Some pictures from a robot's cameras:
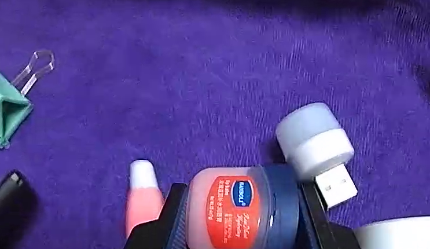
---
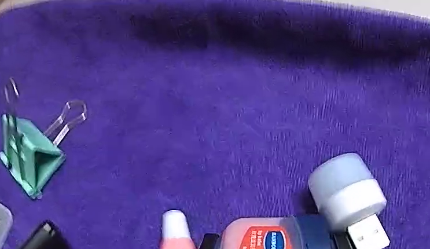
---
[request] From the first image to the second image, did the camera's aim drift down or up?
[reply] up
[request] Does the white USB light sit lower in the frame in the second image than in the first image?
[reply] yes
